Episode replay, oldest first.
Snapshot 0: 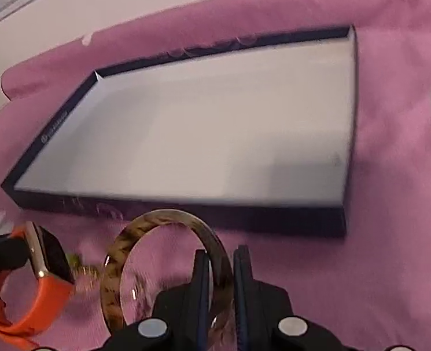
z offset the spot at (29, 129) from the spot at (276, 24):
7.2 centimetres
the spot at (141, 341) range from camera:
6.9 centimetres
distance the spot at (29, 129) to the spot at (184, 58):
25.0 centimetres
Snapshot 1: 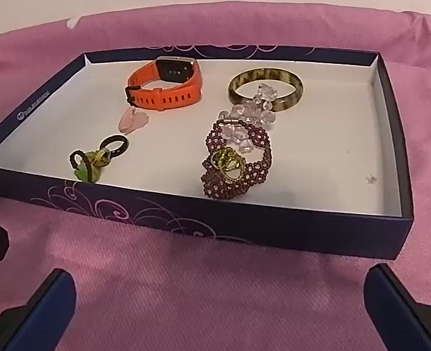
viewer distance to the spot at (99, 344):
14.8 centimetres
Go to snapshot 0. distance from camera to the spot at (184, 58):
34.6 centimetres
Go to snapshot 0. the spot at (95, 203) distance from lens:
23.6 centimetres
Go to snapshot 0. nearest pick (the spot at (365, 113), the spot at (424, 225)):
The spot at (424, 225)
